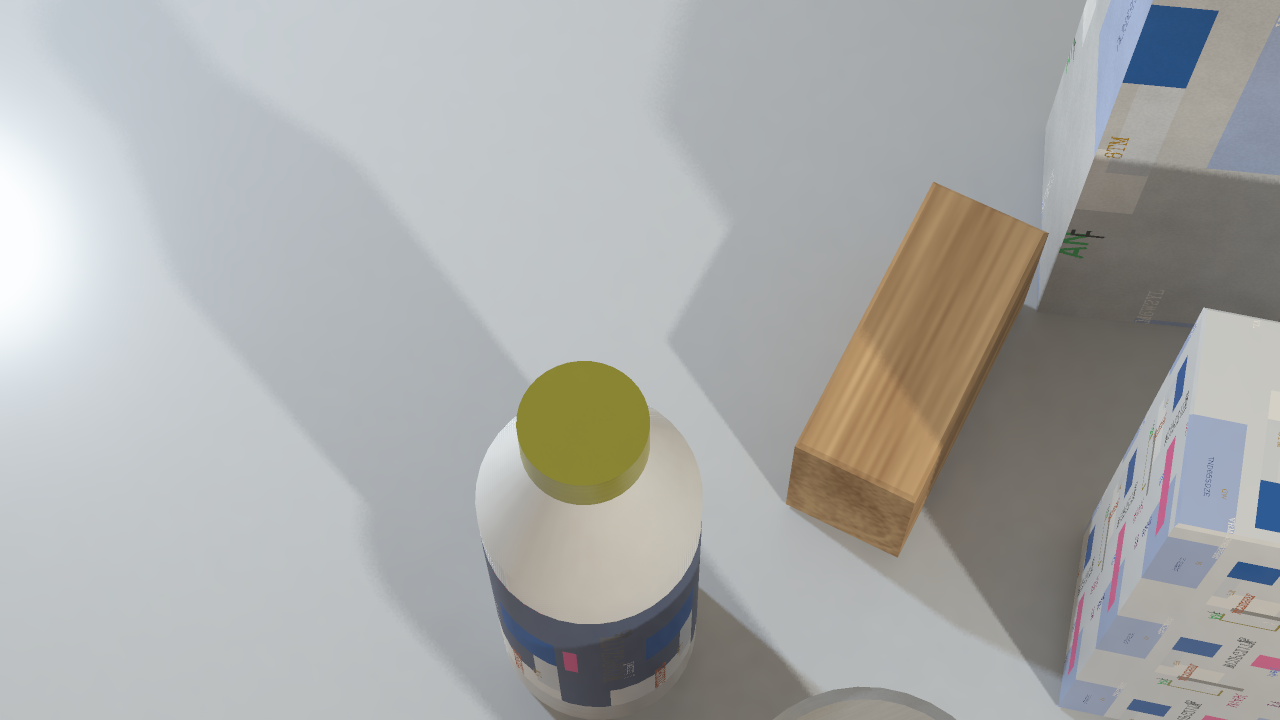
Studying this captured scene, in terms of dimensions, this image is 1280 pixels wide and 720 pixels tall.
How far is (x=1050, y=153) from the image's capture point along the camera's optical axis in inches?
27.70

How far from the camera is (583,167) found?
72.0 centimetres

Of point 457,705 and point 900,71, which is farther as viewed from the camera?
point 900,71

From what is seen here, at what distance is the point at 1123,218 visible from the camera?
63.6cm

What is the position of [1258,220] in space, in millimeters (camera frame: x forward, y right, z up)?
(628, 169, 38)

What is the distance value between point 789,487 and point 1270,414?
0.178m

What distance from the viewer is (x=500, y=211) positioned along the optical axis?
71.4 cm

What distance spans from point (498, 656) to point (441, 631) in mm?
18

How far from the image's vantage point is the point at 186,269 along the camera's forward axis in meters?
0.707

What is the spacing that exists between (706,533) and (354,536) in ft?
0.338

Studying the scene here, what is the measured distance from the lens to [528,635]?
1.940 feet

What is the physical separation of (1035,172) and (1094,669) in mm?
176

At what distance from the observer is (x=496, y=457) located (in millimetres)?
552

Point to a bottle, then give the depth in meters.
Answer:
(592, 542), 0.533 meters

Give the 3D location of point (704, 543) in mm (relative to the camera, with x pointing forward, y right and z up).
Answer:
(672, 19, -54)

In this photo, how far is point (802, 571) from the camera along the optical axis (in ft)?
2.192

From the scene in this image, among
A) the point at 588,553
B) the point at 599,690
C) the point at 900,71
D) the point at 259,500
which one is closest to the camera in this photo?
the point at 588,553

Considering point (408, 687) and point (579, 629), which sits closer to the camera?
point (579, 629)
